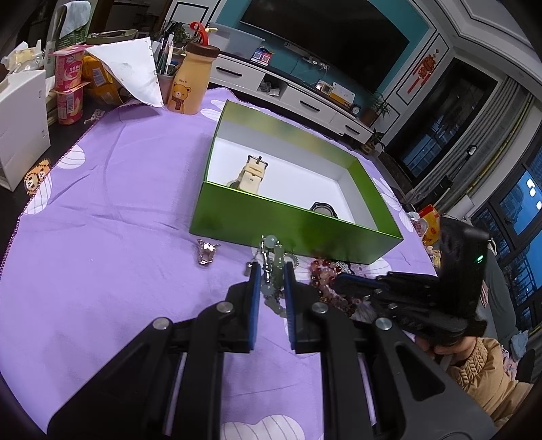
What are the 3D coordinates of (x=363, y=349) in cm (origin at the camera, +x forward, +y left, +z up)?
(6.1, -3.5, -5.2)

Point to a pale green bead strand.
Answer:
(277, 267)

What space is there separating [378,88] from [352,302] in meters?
2.662

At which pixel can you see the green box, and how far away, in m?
[291,220], 0.196 m

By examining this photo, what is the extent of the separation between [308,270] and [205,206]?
0.144 metres

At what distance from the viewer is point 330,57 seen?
160.9 cm

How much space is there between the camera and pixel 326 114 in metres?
1.915

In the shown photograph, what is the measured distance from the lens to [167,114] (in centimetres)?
31.2

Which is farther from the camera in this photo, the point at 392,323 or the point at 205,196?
the point at 205,196

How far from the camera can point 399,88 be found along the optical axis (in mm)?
1913

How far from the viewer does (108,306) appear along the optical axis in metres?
0.117

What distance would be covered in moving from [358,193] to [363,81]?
2.251 metres

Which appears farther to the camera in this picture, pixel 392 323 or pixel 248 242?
pixel 248 242

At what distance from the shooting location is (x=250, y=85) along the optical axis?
1.580m

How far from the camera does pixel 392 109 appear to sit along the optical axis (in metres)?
2.157

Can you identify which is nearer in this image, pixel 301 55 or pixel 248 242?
pixel 248 242

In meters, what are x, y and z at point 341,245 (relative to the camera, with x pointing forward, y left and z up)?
(0.243, -0.087, -0.037)

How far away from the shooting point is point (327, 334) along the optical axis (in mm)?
62

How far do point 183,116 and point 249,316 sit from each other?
372 mm
